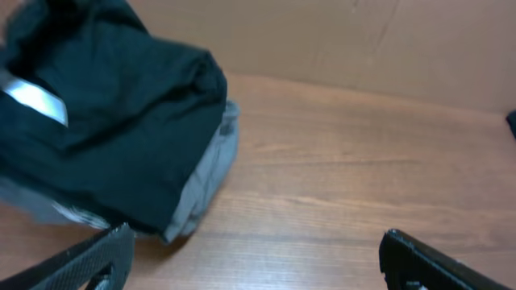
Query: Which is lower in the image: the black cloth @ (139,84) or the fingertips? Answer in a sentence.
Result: The fingertips are lower in the image.
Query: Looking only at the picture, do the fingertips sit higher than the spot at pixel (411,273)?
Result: Yes.
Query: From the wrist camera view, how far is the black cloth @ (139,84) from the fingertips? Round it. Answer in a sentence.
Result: Right now, the black cloth @ (139,84) is 23 cm from the gripper tips.
